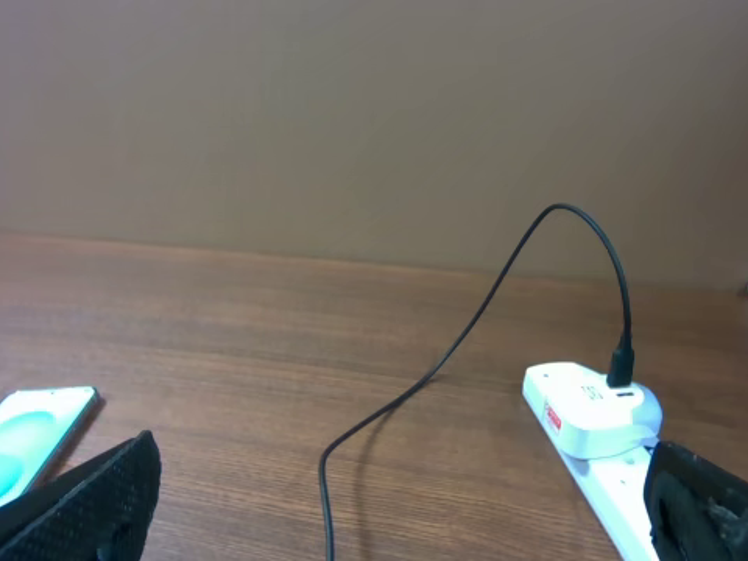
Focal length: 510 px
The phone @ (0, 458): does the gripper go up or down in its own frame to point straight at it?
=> It's down in the gripper's frame.
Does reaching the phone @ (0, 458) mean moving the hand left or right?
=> For the phone @ (0, 458), it's left.
